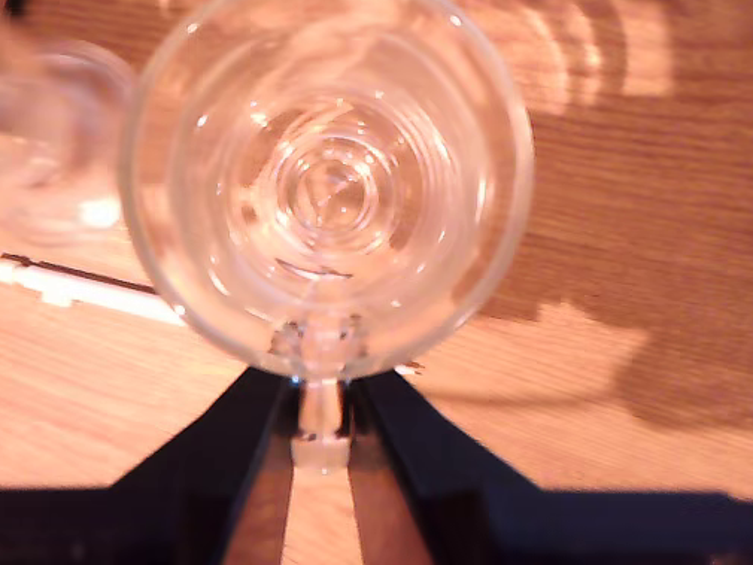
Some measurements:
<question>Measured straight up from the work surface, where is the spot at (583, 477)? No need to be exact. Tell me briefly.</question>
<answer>Its height is 0.00 m.</answer>
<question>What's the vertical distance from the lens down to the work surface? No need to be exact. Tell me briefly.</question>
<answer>It's 0.22 m up.</answer>
